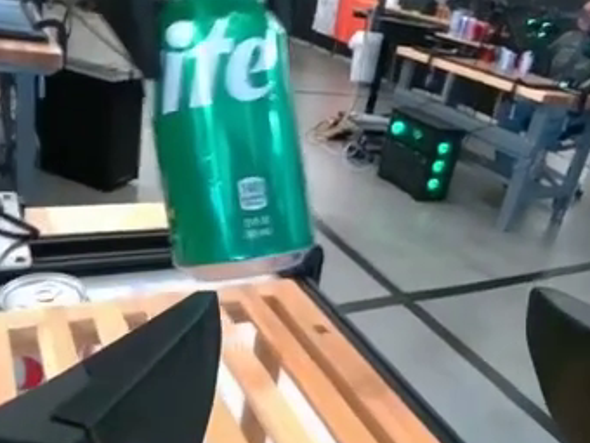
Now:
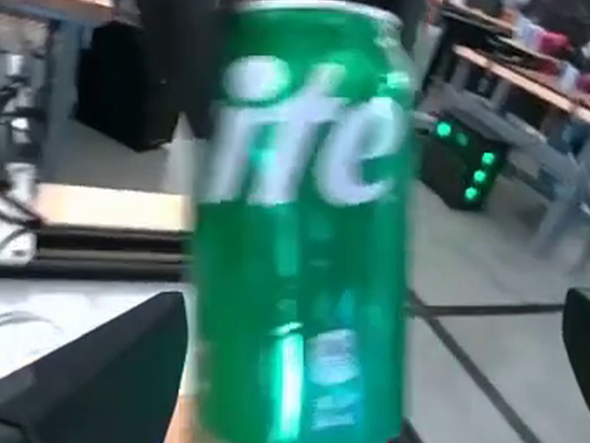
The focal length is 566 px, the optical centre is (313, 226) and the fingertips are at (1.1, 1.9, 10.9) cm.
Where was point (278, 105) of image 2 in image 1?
[195, 47]
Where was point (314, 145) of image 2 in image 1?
[220, 67]
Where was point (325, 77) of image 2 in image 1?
[222, 27]
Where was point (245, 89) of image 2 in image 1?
[174, 41]
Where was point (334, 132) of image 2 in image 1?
[231, 59]
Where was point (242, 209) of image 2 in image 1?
[182, 115]
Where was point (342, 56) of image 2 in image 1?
[231, 14]
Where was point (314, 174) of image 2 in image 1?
[224, 85]
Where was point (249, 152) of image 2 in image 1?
[181, 78]
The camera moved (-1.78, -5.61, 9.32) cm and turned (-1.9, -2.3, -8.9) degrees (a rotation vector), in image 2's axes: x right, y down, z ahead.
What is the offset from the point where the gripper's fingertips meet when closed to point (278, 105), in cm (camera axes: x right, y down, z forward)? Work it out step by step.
Same point in image 1: (195, 47)
Lens distortion: small
Corrected for the turn = (195, 47) rotated by (1.9, 2.3, 8.9) degrees = (248, 13)
Disparity in y = 13 - 105 = -92 px
Pixels from centre = 13 - 226 = -213 px
Depth = (focal length * move down - pixels from centre * move ahead) / disparity = (566 * (-5.61) - (-213) * 9.32) / (-92) = (-3175.26 - (-1985.16)) / (-92) = -1190.1 / (-92) = 12.9 cm
Right of the camera = (x - centre x) * depth / focal length = (278 - 313) * 12.9 / 566 = -0.8 cm
Down from the camera = (y - centre y) * depth / focal length = (105 - 226) * 12.9 / 566 = -2.8 cm
Offset = (right, down, depth) - fingertips = (-0.8, -2.8, 12.9) - (1.1, 1.9, 10.9) = (-1.9, -4.7, 2.0) cm
Between the fingers? no
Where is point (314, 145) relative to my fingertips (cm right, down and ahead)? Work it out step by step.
Same point in image 1: (220, 67)
Lens distortion: small
Corrected for the turn = (220, 67) rotated by (1.9, 2.3, 8.9) degrees = (270, 37)
Disparity in y = 37 - 145 = -108 px
Pixels from centre = 37 - 226 = -189 px
Depth = (focal length * move down - pixels from centre * move ahead) / disparity = (566 * (-5.61) - (-189) * 9.32) / (-108) = (-3175.26 - (-1761.48)) / (-108) = -1413.78 / (-108) = 13.1 cm
Right of the camera = (x - centre x) * depth / focal length = (314 - 313) * 13.1 / 566 = 0.0 cm
Down from the camera = (y - centre y) * depth / focal length = (145 - 226) * 13.1 / 566 = -1.9 cm
Offset = (right, down, depth) - fingertips = (0.0, -1.9, 13.1) - (1.1, 1.9, 10.9) = (-1.1, -3.8, 2.2) cm
Between the fingers? no
